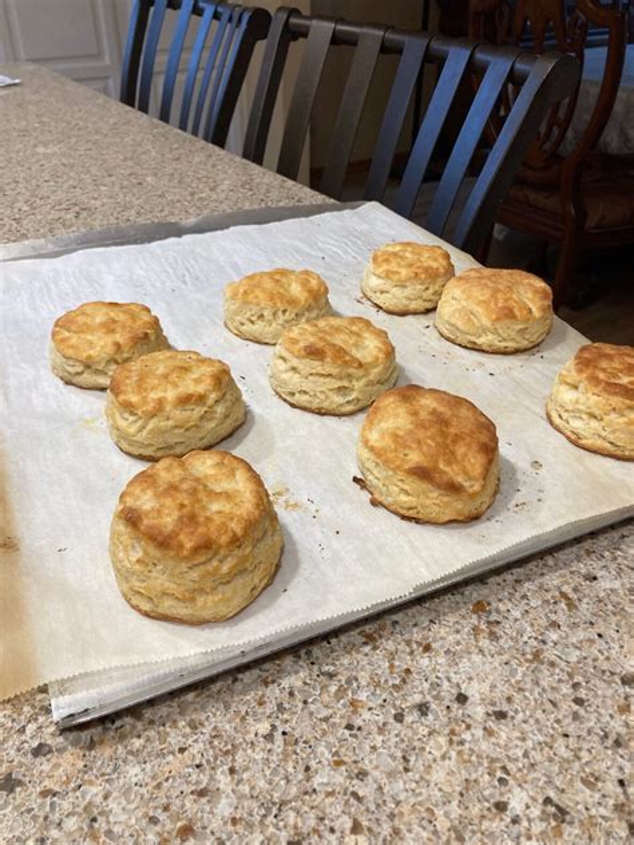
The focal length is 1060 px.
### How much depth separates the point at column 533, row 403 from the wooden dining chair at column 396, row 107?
409 millimetres

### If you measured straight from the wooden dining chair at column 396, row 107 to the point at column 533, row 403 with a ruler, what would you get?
615 millimetres

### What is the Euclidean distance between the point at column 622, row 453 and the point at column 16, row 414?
631 millimetres

